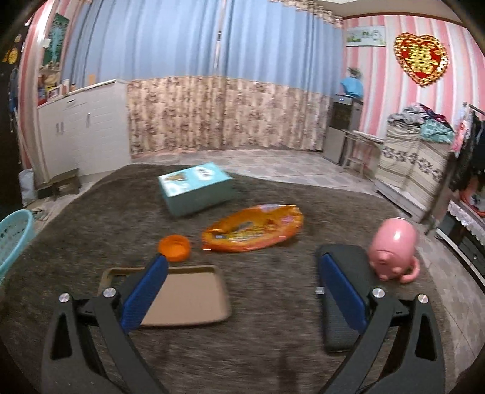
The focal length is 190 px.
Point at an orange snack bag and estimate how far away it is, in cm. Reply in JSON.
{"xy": [254, 227], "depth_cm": 27.2}
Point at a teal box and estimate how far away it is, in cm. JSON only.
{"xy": [195, 188], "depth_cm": 28.4}
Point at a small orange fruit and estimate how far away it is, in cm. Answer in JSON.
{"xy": [174, 244], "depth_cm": 23.5}
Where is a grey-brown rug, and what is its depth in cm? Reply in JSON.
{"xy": [272, 348], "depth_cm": 13.2}
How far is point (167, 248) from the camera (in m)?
0.228
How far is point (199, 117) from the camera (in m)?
2.060
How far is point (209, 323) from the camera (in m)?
0.152
